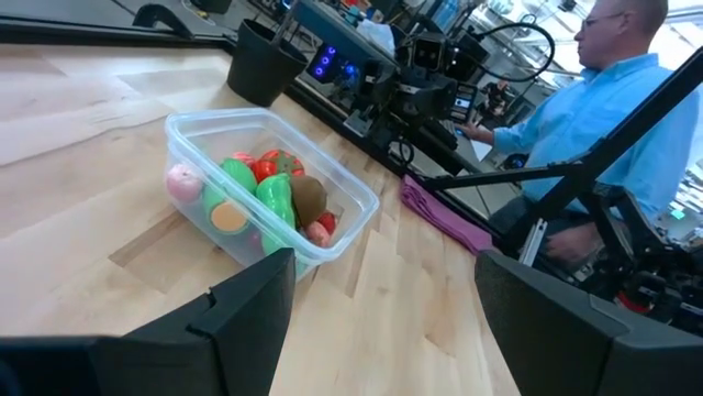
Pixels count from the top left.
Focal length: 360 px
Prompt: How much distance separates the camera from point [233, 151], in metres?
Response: Approximately 0.378 metres

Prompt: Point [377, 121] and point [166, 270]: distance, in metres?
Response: Approximately 0.560 metres

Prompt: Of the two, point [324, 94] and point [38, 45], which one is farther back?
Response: Point [324, 94]

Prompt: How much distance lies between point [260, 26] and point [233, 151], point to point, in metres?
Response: Approximately 0.335 metres

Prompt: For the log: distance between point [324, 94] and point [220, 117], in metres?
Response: Approximately 0.503 metres

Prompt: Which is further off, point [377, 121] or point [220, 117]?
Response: Point [377, 121]

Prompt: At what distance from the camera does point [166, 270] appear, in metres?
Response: Approximately 0.247 metres

